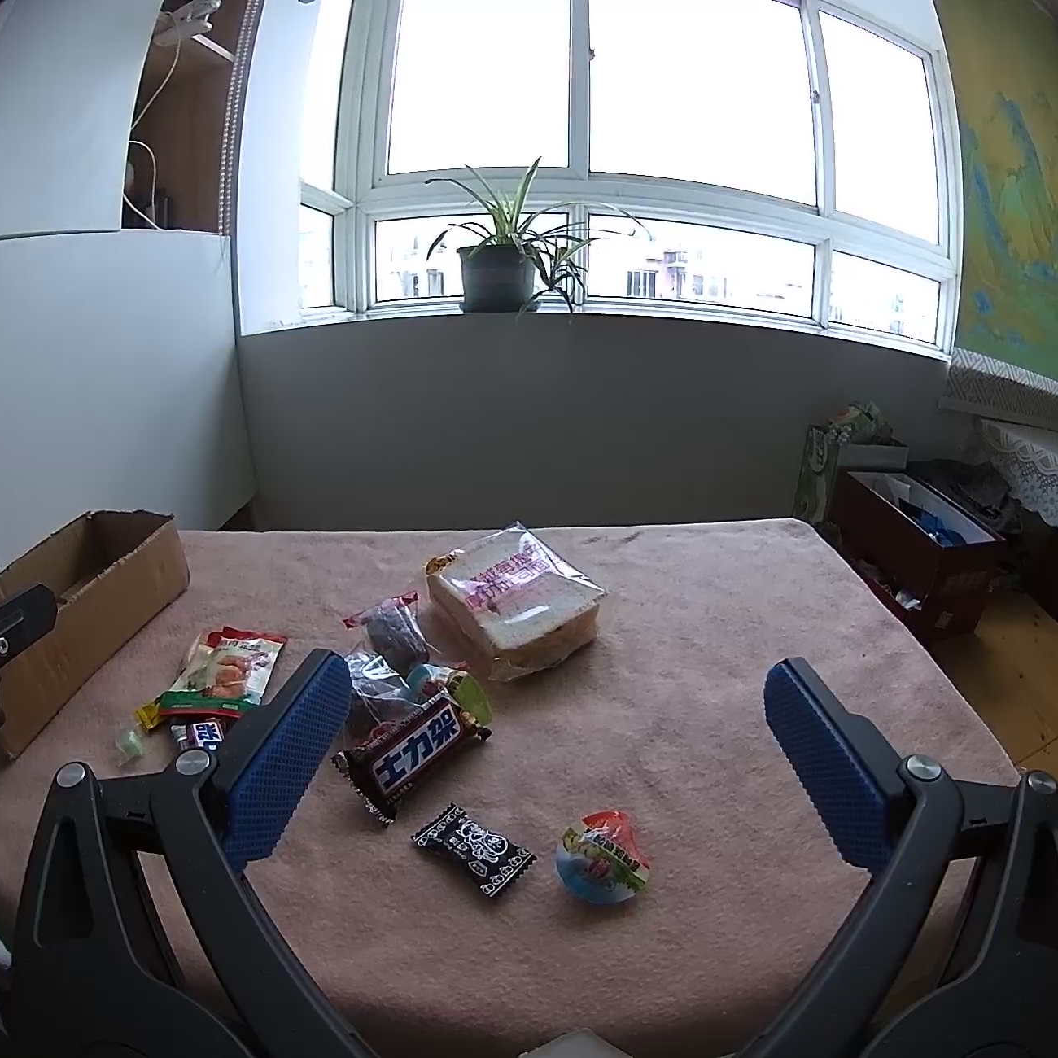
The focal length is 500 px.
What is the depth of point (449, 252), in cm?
144.0
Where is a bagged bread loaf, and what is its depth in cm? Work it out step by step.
Location: (512, 596)
Edge pixels: (464, 635), (563, 561)
Size in the image = sqrt((563 - 464)^2 + (635 - 561)^2) = 124 px
Real size ≈ 8.4 cm
Distance = focal length * real size / size in the image = 500 * 8.4 / 124 = 33.9 cm
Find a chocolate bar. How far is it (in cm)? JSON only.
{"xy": [408, 751], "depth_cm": 21.6}
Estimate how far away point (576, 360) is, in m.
0.841
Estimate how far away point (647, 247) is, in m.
1.452
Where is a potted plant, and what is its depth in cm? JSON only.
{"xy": [503, 266], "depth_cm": 77.2}
